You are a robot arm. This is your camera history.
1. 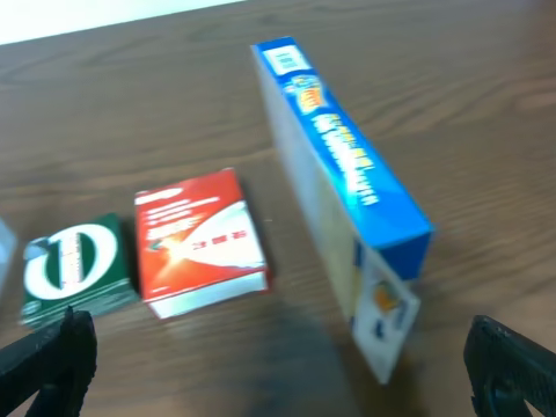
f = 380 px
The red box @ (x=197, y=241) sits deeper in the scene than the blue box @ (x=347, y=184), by 3.1 inches.
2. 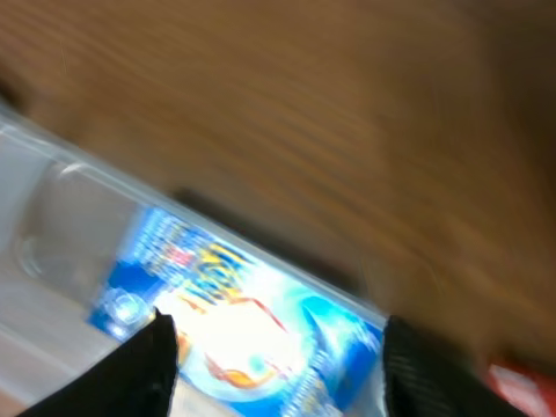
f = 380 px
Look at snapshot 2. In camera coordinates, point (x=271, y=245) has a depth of 11.5 inches.
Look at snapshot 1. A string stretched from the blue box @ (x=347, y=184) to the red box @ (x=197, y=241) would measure 4.5 inches.
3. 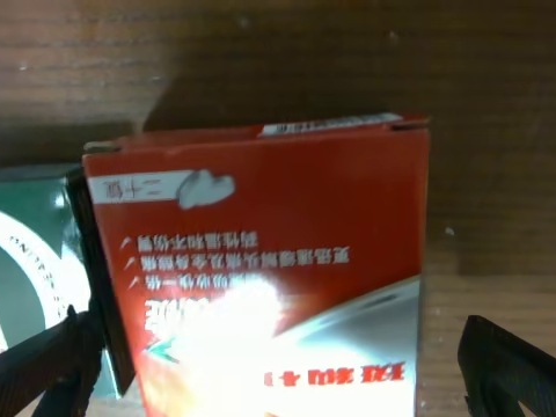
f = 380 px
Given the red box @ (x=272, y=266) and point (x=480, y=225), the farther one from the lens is point (x=480, y=225).
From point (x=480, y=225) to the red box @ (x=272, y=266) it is 2.5 inches.
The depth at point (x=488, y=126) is 3.9 inches.
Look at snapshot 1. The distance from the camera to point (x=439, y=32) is 16.8 inches.
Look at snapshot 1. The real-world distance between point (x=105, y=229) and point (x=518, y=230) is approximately 10.8 inches.
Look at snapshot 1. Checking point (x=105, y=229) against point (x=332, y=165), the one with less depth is point (x=332, y=165).
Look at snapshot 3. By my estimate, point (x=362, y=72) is 3.8 inches from the camera.
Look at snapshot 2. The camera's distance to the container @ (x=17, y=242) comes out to 12.2 inches.
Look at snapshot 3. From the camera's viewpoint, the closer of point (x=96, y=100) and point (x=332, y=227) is point (x=332, y=227).
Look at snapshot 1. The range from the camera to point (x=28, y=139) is 14.5 inches.
